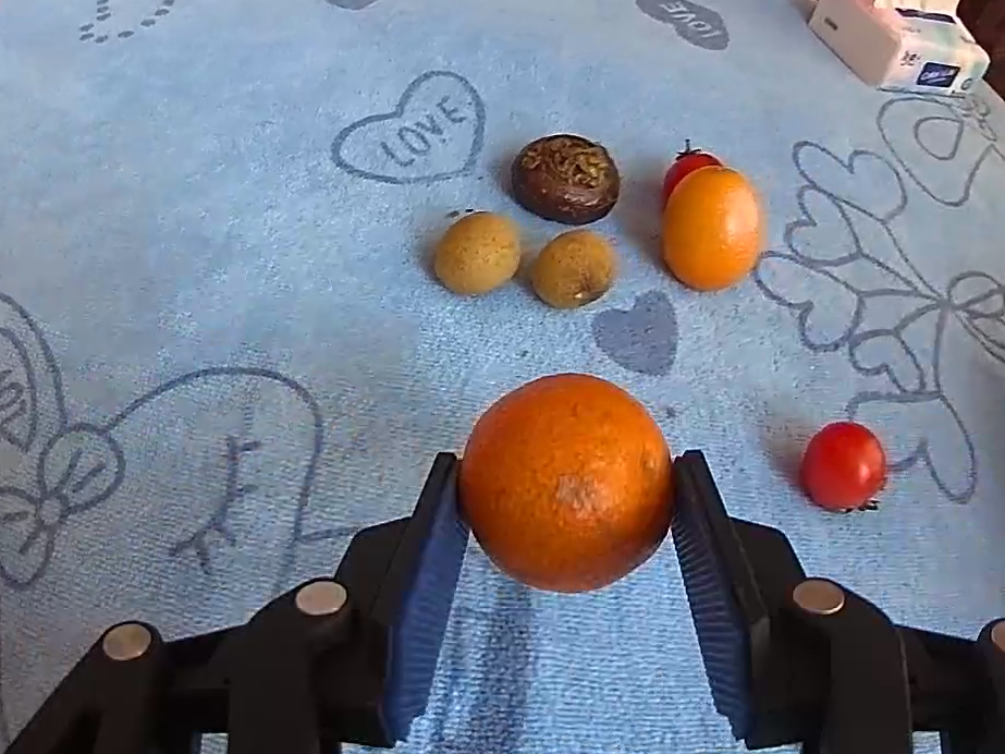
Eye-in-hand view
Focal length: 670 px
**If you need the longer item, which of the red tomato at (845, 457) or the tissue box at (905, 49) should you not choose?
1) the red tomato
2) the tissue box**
1

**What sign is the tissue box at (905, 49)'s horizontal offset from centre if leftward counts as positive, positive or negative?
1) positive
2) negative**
2

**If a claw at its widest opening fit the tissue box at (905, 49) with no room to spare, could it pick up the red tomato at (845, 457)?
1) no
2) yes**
2

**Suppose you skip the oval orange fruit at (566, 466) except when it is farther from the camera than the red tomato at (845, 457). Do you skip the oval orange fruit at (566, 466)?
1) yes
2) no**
1

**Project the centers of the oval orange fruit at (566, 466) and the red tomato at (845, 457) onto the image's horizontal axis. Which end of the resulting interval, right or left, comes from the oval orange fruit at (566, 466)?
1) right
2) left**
2

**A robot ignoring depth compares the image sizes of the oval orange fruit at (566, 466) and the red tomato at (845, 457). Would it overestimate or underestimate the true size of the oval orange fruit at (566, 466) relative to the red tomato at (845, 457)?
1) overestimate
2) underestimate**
1

